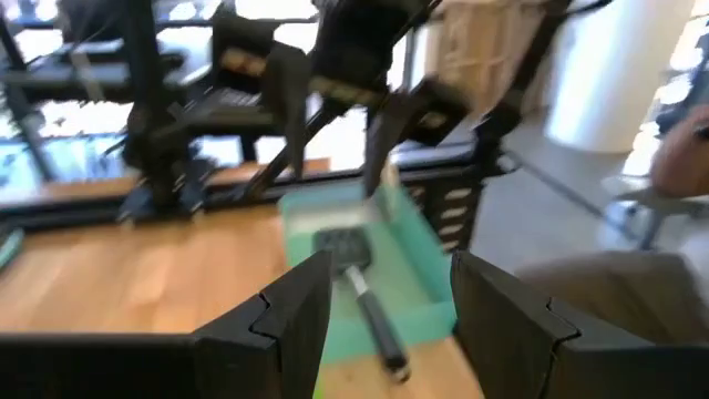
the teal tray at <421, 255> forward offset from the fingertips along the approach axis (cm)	34.3
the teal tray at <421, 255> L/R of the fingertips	right
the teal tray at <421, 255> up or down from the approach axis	down
